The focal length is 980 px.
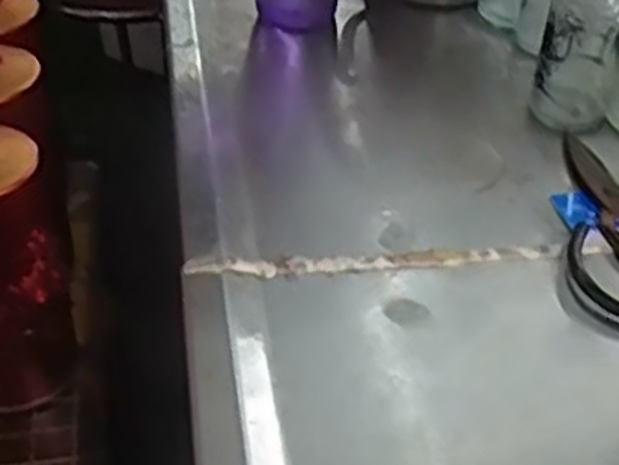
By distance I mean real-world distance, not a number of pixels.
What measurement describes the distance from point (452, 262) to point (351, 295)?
2.84 inches

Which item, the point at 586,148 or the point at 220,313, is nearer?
the point at 220,313

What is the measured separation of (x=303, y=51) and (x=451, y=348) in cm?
34.6

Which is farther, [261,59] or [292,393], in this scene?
[261,59]

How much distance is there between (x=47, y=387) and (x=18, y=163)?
0.173m

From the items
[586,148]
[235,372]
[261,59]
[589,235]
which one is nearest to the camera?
[235,372]

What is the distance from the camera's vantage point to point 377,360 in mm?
538

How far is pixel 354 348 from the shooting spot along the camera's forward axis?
0.540 m

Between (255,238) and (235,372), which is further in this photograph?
(255,238)

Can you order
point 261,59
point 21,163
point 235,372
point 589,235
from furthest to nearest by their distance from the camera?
point 261,59 → point 589,235 → point 21,163 → point 235,372

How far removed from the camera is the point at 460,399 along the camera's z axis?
0.532 m

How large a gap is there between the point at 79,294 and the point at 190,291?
8.51 inches

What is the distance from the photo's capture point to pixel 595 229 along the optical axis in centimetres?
63.0

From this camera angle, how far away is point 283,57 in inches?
31.72

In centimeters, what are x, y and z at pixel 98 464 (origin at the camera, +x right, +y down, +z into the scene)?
(-13.5, 14.9, 63.3)

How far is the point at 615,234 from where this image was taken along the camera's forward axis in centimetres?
62.7

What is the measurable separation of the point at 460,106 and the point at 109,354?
339 mm

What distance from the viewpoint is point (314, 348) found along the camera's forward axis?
0.535 m

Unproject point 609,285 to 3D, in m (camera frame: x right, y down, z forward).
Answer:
(0.180, 0.032, 0.583)

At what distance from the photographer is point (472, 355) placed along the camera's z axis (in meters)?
0.550

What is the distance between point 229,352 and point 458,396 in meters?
0.128

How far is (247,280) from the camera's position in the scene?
566 mm

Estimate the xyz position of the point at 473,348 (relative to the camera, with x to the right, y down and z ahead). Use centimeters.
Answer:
(9.3, 6.6, 55.4)
